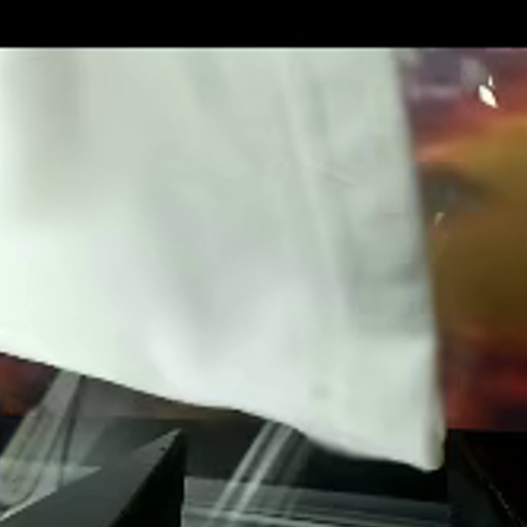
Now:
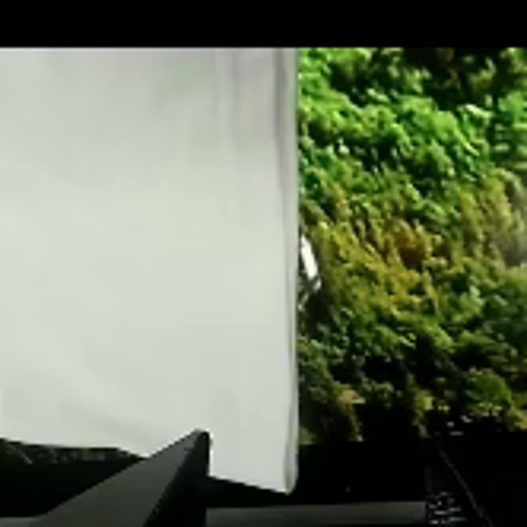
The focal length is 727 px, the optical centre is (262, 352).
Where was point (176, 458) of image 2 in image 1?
on the gripper
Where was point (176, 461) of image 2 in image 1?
on the gripper
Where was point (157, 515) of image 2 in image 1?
on the gripper
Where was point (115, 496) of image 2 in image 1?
on the gripper
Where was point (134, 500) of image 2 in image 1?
on the gripper
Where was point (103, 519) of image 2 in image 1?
on the gripper
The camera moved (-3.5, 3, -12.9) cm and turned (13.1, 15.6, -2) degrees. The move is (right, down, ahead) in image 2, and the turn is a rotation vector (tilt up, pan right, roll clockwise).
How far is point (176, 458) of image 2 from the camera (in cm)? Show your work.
In image 1: it moves with the camera, so can't triangulate
Depth by eye ≈ 15.7 cm
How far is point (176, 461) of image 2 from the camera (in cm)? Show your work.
In image 1: it moves with the camera, so can't triangulate
Depth by eye ≈ 15.5 cm
